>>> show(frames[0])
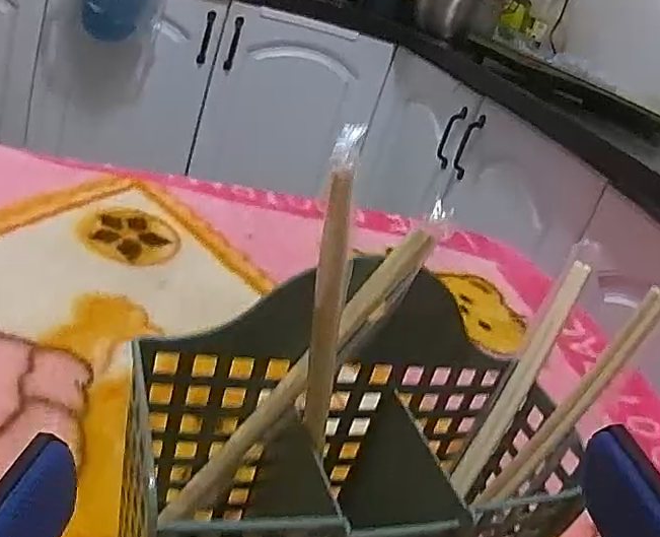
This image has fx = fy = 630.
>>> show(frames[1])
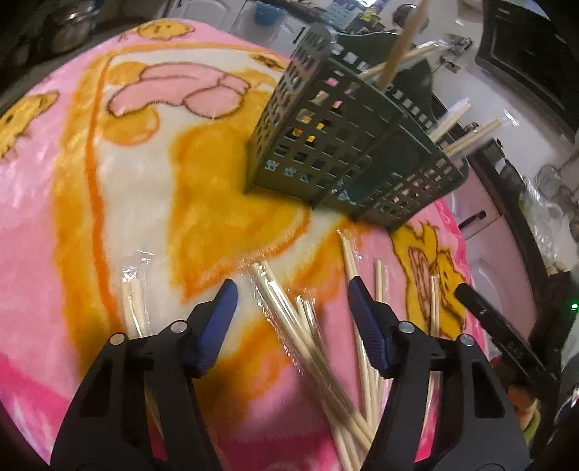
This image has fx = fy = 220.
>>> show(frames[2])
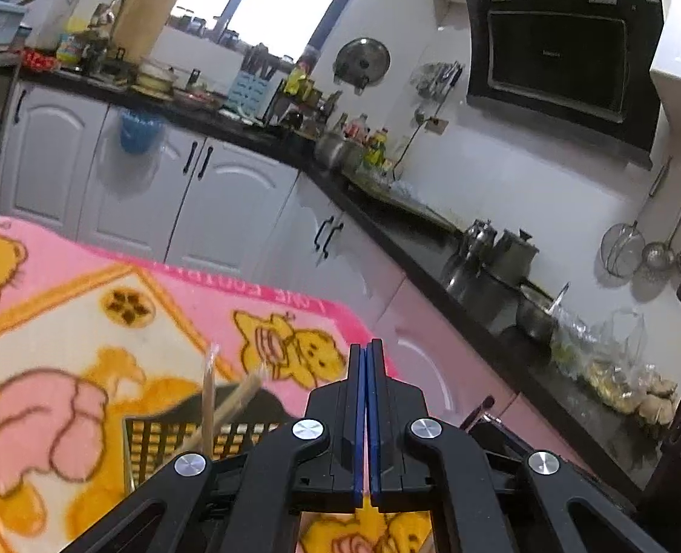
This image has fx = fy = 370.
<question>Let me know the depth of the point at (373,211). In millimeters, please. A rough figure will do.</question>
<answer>1075 millimeters.</answer>
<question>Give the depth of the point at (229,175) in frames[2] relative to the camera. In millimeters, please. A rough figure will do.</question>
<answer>1374 millimeters.</answer>
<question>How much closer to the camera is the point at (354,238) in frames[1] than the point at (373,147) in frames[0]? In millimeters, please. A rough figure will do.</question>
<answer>1306 millimeters.</answer>
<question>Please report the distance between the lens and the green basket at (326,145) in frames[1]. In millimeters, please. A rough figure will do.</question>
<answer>134 millimeters.</answer>
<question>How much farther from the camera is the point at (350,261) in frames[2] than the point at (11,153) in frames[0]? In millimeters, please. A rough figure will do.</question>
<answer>480 millimeters.</answer>
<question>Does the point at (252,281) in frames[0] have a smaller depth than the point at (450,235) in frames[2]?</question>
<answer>Yes.</answer>
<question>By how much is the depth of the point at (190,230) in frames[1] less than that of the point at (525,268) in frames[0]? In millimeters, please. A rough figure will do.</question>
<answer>616 millimeters.</answer>
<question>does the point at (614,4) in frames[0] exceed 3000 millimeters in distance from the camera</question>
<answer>No.</answer>
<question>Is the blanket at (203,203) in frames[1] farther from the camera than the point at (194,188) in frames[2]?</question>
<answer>No.</answer>
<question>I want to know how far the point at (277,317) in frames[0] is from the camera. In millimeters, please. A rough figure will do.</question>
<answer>225 millimeters.</answer>
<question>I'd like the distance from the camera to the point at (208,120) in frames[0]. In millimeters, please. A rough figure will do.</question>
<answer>1428 millimeters.</answer>
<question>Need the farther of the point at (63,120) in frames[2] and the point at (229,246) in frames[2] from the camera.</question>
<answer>The point at (229,246) in frames[2].</answer>
